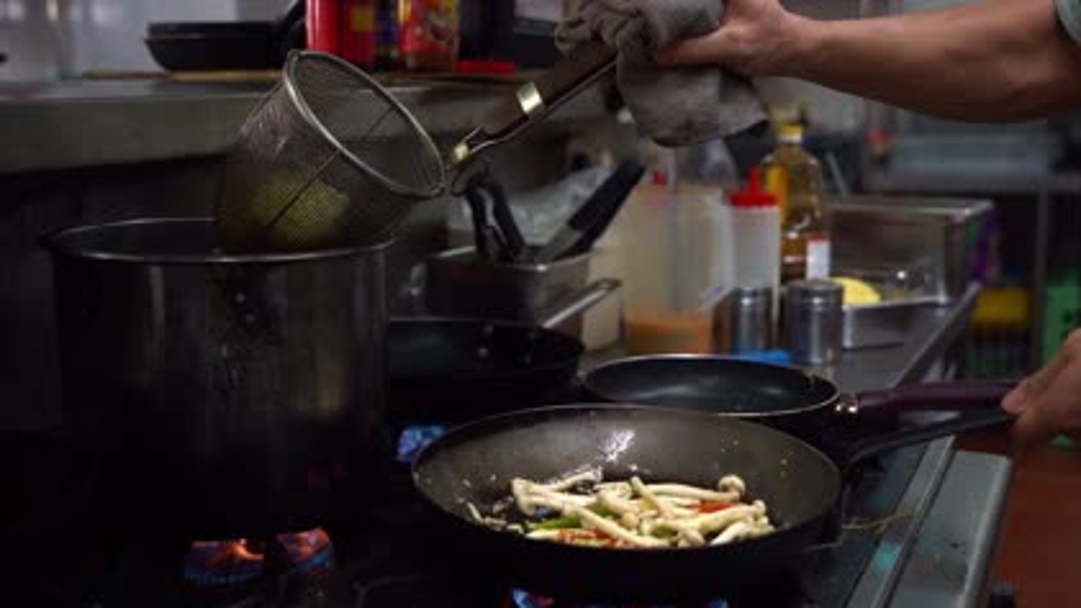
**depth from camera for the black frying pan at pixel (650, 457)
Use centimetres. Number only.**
156

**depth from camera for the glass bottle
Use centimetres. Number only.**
232

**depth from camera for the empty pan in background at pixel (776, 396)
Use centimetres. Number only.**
171

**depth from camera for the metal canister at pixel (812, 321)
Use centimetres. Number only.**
202

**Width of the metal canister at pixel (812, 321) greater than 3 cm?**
yep

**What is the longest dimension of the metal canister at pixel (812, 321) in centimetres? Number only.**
9

